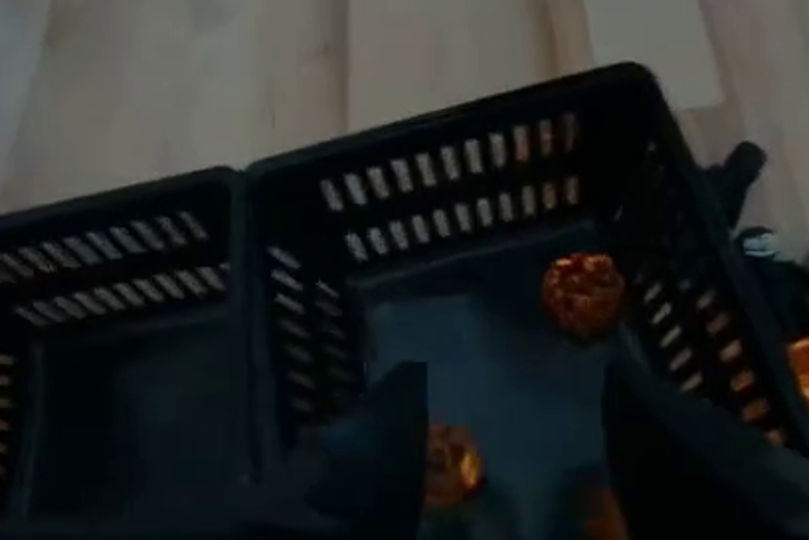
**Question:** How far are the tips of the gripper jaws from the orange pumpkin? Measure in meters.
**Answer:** 0.077 meters

